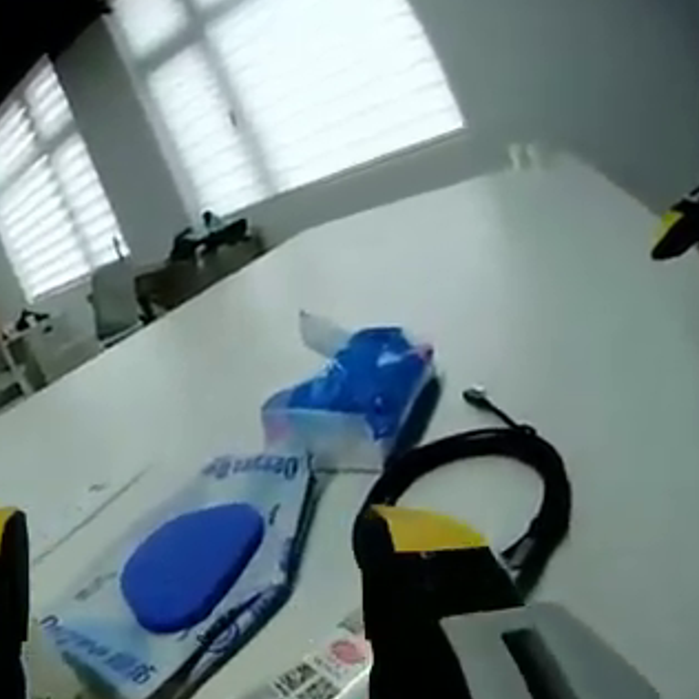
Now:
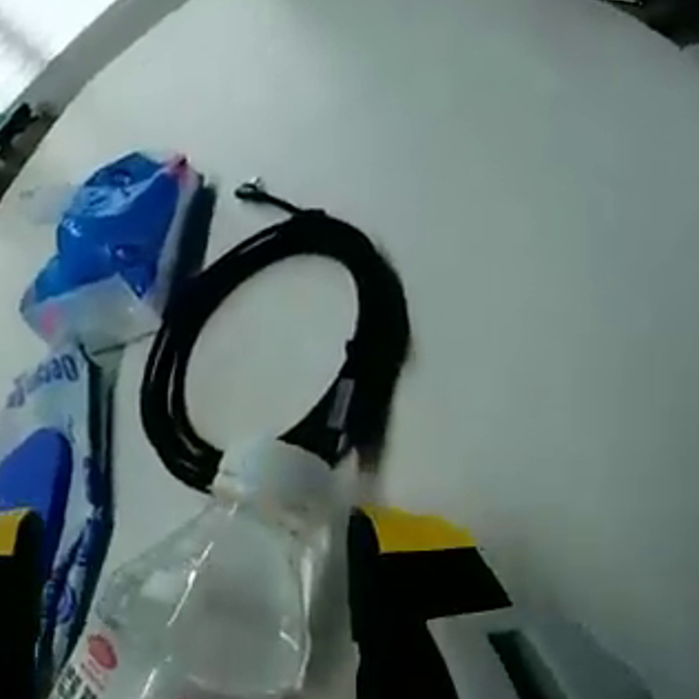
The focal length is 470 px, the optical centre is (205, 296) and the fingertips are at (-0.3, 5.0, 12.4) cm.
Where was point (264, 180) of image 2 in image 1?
[486, 391]
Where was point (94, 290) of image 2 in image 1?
[342, 419]
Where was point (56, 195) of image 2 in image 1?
[332, 331]
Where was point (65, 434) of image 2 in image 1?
[263, 515]
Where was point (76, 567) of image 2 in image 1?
[248, 613]
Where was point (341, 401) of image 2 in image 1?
[525, 550]
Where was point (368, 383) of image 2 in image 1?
[541, 546]
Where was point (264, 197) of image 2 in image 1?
[486, 405]
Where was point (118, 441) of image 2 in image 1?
[313, 536]
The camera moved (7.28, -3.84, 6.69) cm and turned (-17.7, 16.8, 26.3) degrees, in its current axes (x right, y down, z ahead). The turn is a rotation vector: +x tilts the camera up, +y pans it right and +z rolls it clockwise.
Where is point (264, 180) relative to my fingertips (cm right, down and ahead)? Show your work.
Same point in image 1: (486, 391)
Lens distortion: too large to triangulate
Depth by eye ≈ 29.4 cm
Right of the camera ≈ 3.8 cm
Down from the camera ≈ -7.5 cm
From the fingertips = (right, down, depth) - fingertips = (3.8, -7.5, 29.4) - (-0.3, 5.0, 12.4) = (4.1, -12.5, 17.0) cm
Between the fingers? no
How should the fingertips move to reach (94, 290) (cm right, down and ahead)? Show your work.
Same point in image 1: (342, 419)
Lens distortion: too large to triangulate
Depth by eye ≈ 26.2 cm
Right of the camera = (x - centre x) · depth / focal length = (94 - 205) · 26.2 / 470 = -6.2 cm
Down from the camera = (y - centre y) · depth / focal length = (290 - 296) · 26.2 / 470 = -0.3 cm
From the fingertips = (right, down, depth) - fingertips = (-6.2, -0.3, 26.2) - (-0.3, 5.0, 12.4) = (-5.9, -5.3, 13.8) cm
Between the fingers? no
